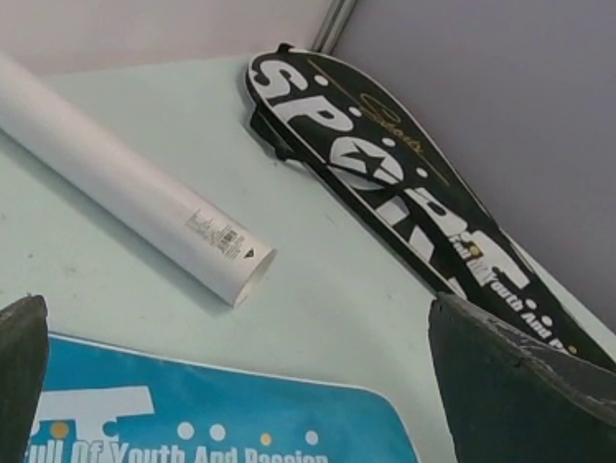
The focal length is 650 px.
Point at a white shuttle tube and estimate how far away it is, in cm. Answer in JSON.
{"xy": [173, 218], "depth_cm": 58.3}
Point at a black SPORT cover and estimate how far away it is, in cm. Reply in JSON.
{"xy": [325, 116], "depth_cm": 85.0}
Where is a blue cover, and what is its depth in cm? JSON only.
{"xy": [152, 448], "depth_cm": 44.1}
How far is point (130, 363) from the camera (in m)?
0.49
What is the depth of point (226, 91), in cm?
86.4
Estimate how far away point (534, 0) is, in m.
0.81
